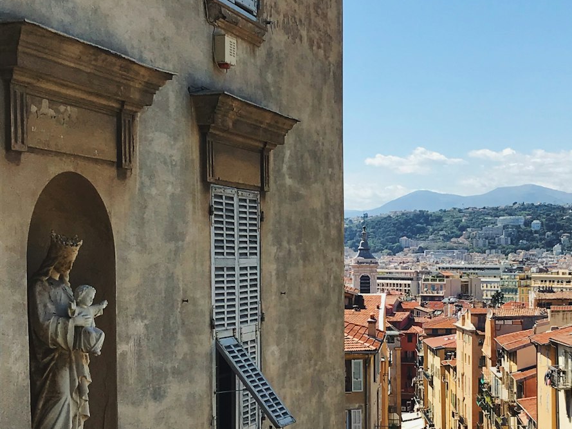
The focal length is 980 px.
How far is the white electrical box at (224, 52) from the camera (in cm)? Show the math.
Edges: (224, 33), (224, 69)
Actual size ≈ 33.2 cm
Apparent size = 69 - 33 = 36 px
Distance from the camera = focal length * actual size / apparent size = 980 * 33.2 / 36 = 903.8 cm
